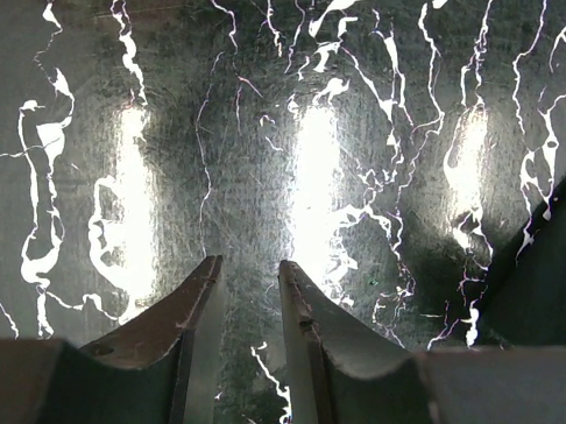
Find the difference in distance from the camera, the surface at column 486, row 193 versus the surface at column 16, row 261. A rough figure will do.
Approx. 5 centimeters.
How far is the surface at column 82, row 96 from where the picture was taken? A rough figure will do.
Approx. 24 centimeters.
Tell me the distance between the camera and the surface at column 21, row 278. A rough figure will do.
Approx. 25 centimeters.
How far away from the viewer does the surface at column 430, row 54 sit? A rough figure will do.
Approx. 27 centimeters.
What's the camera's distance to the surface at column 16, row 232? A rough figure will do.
Approx. 25 centimeters.
